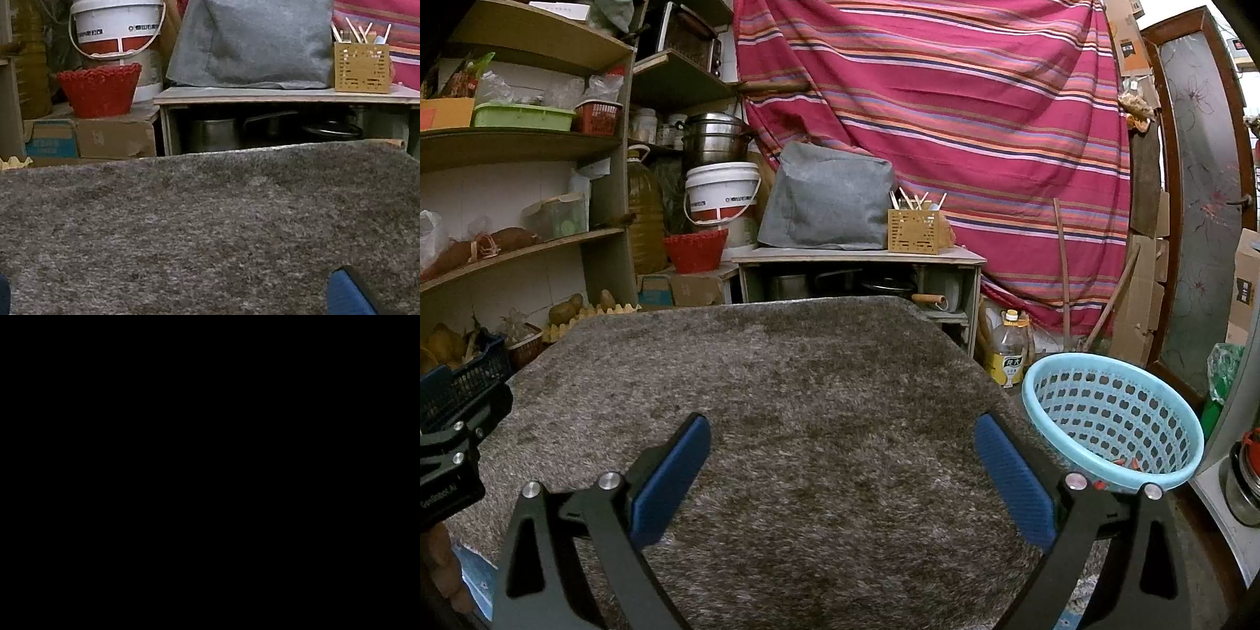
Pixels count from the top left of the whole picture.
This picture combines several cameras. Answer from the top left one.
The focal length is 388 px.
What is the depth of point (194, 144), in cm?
112.5
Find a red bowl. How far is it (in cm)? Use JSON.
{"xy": [98, 88], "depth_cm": 96.8}
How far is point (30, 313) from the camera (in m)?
0.287
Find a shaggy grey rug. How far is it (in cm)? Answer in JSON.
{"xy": [186, 266], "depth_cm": 34.5}
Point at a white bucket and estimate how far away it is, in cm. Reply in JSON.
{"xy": [117, 22], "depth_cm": 111.0}
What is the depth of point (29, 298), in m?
0.307
